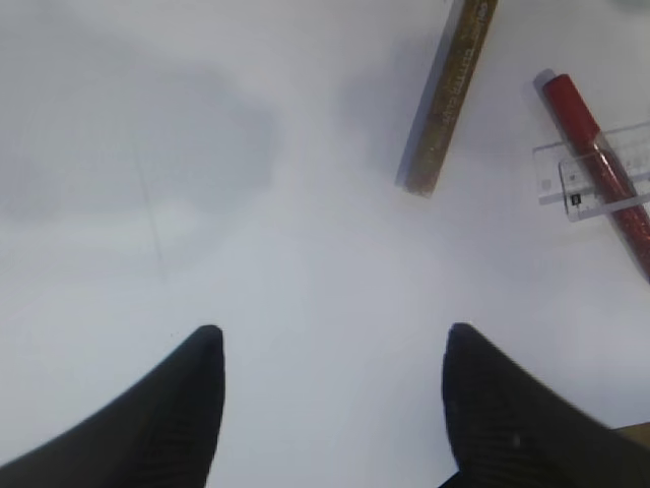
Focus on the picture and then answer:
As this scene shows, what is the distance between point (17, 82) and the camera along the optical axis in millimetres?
213

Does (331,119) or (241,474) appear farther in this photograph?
(241,474)

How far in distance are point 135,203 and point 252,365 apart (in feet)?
0.316

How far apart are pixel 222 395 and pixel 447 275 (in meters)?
0.165

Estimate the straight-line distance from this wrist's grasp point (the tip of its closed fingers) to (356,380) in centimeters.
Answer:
14.8

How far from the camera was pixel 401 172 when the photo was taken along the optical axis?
0.244 meters

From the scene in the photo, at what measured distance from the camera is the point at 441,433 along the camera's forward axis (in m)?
0.272

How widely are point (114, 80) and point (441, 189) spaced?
159 mm

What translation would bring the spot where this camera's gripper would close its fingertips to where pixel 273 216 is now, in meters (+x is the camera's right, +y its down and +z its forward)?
(-0.027, -0.037, 0.118)

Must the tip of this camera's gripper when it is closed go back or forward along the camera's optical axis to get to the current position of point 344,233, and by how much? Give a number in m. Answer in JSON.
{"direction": "forward", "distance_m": 0.125}

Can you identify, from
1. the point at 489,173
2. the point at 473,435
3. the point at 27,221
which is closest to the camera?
the point at 473,435

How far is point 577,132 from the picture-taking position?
243 millimetres

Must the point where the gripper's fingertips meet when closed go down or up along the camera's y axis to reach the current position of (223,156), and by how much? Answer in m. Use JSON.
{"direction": "up", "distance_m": 0.065}

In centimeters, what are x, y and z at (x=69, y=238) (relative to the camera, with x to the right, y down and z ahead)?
(-11.5, 0.5, 22.7)

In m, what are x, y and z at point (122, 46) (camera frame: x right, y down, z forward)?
(-0.087, -0.078, 0.216)

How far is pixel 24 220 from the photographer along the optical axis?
0.732ft

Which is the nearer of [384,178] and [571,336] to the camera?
[384,178]

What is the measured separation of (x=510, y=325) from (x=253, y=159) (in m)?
0.160

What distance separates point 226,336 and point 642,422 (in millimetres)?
243

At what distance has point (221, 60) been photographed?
0.224m

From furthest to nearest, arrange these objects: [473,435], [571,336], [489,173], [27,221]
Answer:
[571,336] > [489,173] > [27,221] > [473,435]

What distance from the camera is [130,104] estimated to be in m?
0.221

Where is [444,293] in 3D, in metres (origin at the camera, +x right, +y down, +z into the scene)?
(0.061, 0.034, 0.258)

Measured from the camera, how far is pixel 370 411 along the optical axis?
264 millimetres

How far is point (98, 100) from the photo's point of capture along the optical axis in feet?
0.718

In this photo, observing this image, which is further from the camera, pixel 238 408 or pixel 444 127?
pixel 238 408

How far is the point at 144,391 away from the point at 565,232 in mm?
236
